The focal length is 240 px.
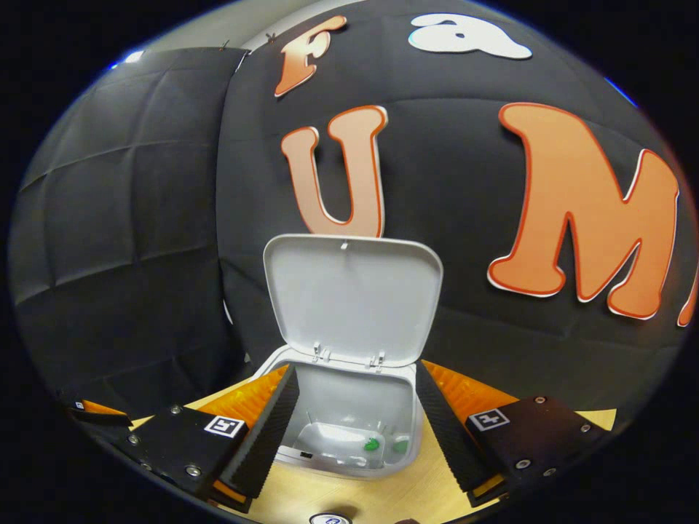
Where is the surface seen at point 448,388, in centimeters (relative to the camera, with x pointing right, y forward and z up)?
(5.1, 9.7, -7.3)

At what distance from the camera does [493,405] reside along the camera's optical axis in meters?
0.072

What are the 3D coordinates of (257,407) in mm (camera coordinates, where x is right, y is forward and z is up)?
(-43, 84, -76)

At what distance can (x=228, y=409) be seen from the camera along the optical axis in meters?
0.078

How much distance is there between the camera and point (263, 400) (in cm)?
9.1

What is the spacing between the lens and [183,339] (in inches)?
27.58

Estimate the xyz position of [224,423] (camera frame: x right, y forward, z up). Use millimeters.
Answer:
(-48, 60, -70)

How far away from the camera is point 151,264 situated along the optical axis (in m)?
0.548

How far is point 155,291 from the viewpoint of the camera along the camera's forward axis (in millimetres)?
565

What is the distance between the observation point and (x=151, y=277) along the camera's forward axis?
550 millimetres

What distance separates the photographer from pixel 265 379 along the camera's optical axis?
0.115m

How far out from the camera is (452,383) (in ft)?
0.334
